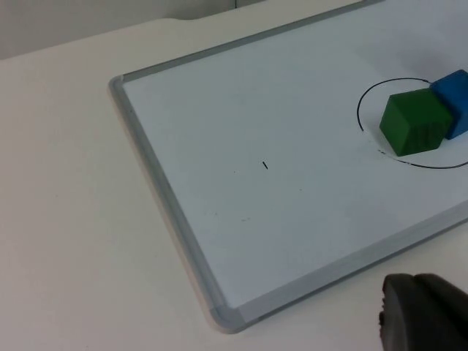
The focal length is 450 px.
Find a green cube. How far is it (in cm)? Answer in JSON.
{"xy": [417, 121], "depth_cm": 48.1}
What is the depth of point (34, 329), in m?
0.398
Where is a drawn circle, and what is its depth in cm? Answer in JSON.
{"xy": [449, 148], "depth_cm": 51.5}
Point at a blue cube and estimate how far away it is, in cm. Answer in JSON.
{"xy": [450, 89], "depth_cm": 50.2}
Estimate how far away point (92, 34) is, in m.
0.705
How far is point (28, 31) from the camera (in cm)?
66.1
